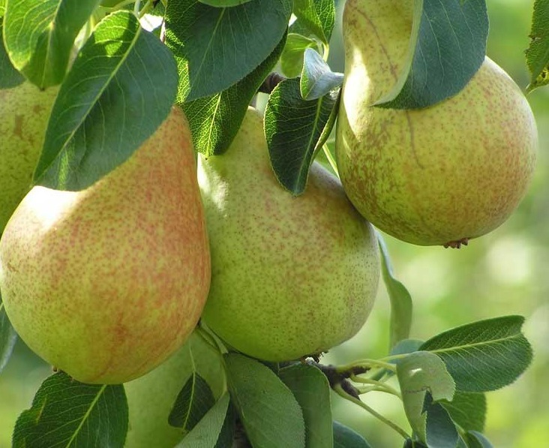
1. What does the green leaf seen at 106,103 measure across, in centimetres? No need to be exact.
3 centimetres
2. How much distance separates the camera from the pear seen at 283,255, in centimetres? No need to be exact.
The camera is 56 centimetres from the pear seen at 283,255.
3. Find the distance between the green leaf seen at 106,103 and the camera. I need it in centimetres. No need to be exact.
It's about 50 centimetres away.
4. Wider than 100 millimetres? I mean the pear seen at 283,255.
No.
